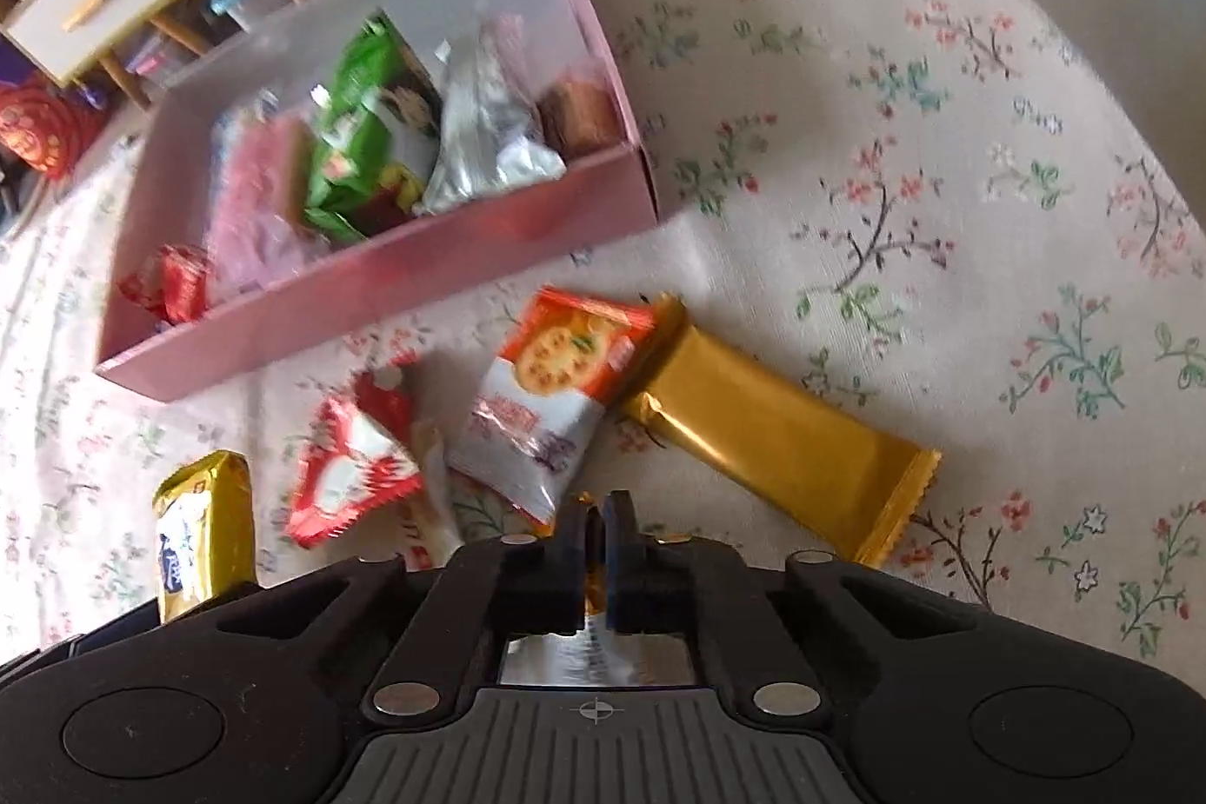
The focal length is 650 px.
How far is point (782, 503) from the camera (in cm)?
17.0
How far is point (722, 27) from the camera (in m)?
0.258
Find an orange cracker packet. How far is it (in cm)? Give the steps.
Location: (549, 402)
Opposite edges: (494, 490), (600, 299)
Apparent size = √((600 - 494)² + (490 - 299)²) = 218 px
Physical size ≈ 7.0 cm
Distance from the camera = focal length × physical size / apparent size = 650 × 7.0 / 218 = 20.9 cm
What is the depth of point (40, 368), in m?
0.306
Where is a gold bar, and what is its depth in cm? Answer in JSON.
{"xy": [781, 443], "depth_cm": 17.5}
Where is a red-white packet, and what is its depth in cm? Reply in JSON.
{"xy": [349, 462], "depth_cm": 17.7}
